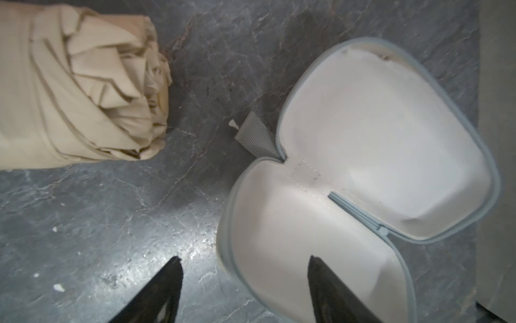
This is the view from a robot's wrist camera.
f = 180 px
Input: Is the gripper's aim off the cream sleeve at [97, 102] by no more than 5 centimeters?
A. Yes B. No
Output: B
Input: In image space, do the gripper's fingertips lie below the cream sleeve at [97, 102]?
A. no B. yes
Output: B
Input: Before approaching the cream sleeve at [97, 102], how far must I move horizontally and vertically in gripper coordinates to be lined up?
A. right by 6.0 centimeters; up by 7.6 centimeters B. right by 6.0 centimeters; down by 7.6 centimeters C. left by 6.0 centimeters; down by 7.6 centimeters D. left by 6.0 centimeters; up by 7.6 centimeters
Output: D
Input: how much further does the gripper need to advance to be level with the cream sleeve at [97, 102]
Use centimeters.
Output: 0.9 centimeters
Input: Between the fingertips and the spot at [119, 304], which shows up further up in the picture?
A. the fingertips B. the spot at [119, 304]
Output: A
